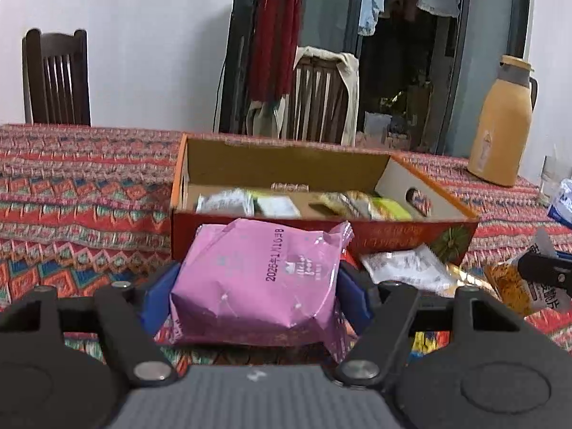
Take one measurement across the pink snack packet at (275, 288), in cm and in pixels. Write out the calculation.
Physical size ~ 6.1 cm
Edge pixels: (175, 284), (335, 291)
Size in the image = sqrt((335 - 175)**2 + (291 - 284)**2) = 160 px
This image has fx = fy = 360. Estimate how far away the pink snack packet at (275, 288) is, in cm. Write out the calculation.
Depth = focal length * physical size / size in the image = 360 * 6.1 / 160 = 13.7 cm
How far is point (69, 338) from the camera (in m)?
0.214
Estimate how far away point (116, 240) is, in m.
0.348
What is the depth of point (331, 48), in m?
2.094
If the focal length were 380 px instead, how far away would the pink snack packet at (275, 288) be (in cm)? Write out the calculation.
Depth = focal length * physical size / size in the image = 380 * 6.1 / 160 = 14.5 cm
